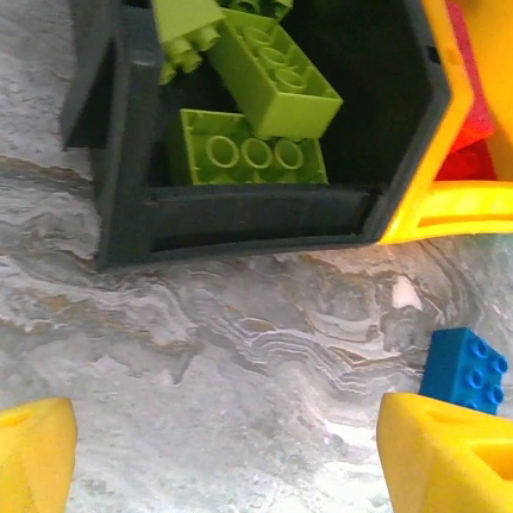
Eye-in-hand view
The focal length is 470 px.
From the camera's perspective, if the gripper moves sideways to knock the blue lego near (x=464, y=370) aside, is the gripper side farthest from the blue lego near (x=464, y=370) its right or left?
[a] right [b] left

[b]

Reading the camera's view from left to right, is the gripper reached before the blue lego near (x=464, y=370)?
[a] yes [b] no

[a]

If the black bin near (x=358, y=22) is the target, which direction of camera turn would correct the aim, left or right?
[a] left [b] right

[b]

If one arm comes in from the left edge of the photo and another from the right, which arm is nearer to the black bin near (x=358, y=22), right or left?
[a] left [b] right

[b]

